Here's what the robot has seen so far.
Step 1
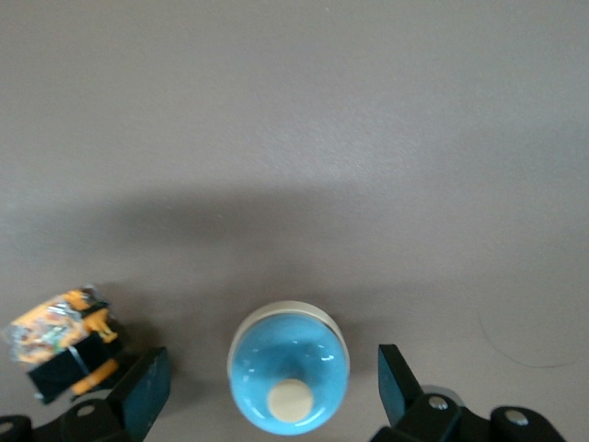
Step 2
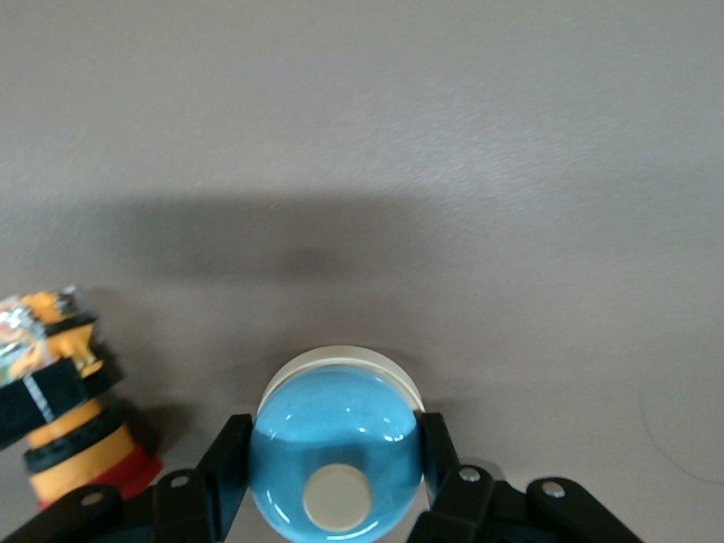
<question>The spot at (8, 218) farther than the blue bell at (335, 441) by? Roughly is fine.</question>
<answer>Approx. 23 millimetres.</answer>
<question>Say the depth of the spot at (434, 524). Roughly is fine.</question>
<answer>Approx. 88 millimetres.</answer>
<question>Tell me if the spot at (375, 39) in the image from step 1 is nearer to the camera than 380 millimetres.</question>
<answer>Yes.</answer>
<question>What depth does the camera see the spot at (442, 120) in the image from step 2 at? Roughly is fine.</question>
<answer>Approx. 147 millimetres.</answer>
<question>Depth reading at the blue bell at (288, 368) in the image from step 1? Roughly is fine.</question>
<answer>Approx. 160 millimetres.</answer>
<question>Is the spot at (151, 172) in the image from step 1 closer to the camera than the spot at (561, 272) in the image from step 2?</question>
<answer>No.</answer>
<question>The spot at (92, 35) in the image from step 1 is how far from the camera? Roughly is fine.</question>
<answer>Approx. 176 millimetres.</answer>
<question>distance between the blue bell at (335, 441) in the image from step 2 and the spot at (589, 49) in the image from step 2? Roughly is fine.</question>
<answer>Approx. 149 millimetres.</answer>
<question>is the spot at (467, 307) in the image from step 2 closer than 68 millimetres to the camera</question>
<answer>No.</answer>
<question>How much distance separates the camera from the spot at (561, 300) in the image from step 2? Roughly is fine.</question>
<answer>Approx. 156 millimetres.</answer>
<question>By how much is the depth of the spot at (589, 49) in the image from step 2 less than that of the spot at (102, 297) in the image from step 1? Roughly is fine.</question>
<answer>46 millimetres.</answer>
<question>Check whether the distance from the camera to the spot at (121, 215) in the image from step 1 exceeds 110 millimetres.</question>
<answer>Yes.</answer>
